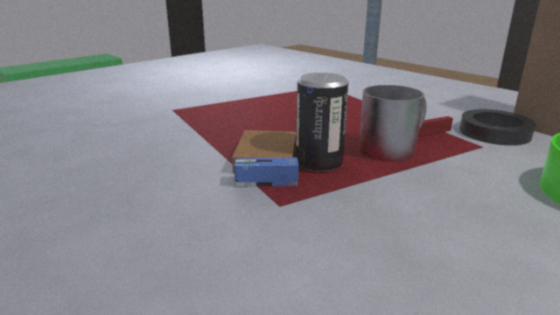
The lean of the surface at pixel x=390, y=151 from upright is 2°.
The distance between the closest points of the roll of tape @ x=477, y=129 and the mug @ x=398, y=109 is 3 in.
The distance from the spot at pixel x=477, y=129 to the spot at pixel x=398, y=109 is 7 in.
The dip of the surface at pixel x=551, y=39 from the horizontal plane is 90°.
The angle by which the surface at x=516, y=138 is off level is 90°.
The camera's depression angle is 24°.
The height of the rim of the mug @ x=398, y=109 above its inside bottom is 3 in.
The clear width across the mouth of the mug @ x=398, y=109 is 3 in.
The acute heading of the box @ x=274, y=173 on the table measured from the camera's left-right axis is 2°.
